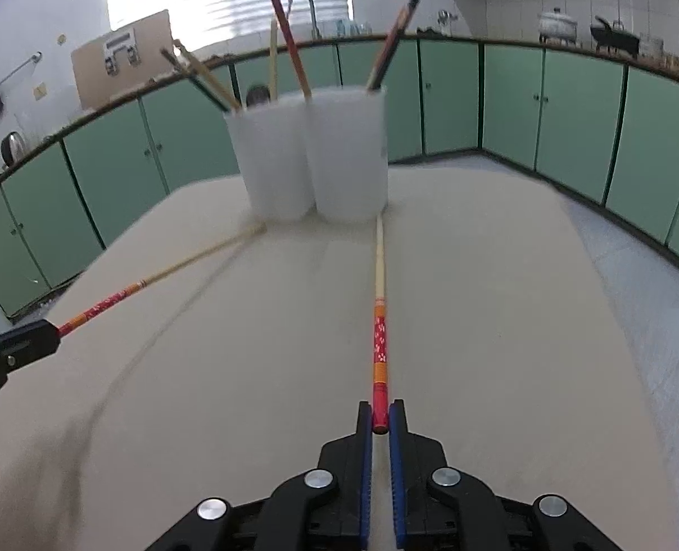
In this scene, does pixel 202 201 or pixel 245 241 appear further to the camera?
pixel 202 201

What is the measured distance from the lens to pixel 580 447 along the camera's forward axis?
0.395 ft

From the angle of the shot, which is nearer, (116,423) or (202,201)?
(116,423)

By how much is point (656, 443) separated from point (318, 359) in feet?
0.67

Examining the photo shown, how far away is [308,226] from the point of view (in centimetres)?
33.6

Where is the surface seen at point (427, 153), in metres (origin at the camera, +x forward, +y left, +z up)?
(1.911, -0.498, 0.738)

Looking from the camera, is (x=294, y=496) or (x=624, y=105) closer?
(x=294, y=496)

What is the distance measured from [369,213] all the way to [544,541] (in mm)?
299

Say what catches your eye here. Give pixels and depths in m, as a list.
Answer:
- holder [318,159]: 0.300 m

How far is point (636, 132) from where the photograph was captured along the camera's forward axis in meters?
0.94

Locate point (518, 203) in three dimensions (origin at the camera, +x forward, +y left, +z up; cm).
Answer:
(32.7, -18.7, 8.3)

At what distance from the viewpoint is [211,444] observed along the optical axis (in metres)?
0.16

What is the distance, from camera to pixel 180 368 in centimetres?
20.9

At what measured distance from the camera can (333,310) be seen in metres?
0.23

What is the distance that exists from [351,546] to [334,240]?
0.26 m

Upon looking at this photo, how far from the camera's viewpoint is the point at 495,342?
0.609ft

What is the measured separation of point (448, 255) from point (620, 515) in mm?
218

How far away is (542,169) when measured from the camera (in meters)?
1.56
